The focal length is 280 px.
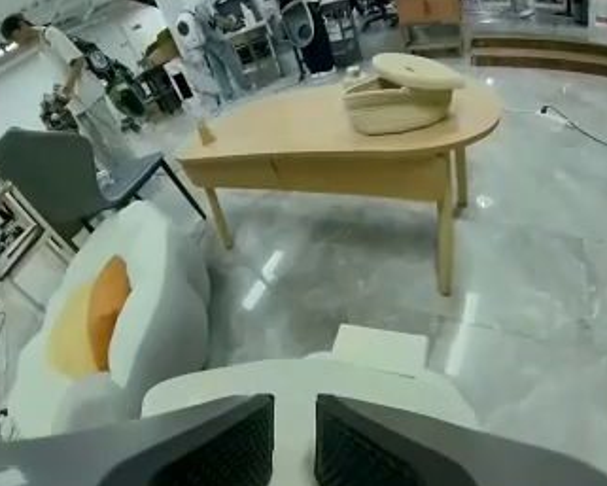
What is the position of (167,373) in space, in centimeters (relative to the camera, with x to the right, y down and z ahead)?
(-29.3, 27.9, 53.9)

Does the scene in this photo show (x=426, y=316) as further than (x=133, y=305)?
Yes

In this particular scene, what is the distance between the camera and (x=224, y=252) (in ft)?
3.898

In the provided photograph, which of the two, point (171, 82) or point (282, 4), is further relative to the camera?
point (171, 82)

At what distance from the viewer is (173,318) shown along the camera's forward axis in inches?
21.36

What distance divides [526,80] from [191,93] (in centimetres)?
430.3

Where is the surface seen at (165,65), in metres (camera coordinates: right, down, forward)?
(-2.091, -2.766, 3.751)

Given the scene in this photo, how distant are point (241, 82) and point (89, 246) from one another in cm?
329.4

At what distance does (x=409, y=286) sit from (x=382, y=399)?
0.593m

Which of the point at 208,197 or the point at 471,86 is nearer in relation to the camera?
the point at 471,86

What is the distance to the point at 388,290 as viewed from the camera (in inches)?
32.24

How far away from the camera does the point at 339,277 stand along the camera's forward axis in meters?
0.908

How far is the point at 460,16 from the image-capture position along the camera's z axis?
2070mm

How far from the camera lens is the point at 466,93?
58.9cm

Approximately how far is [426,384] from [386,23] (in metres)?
4.249

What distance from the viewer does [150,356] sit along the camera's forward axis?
498 mm

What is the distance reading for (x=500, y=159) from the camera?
3.602ft

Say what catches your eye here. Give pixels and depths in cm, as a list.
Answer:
- white lid (382,348): 30.0 cm
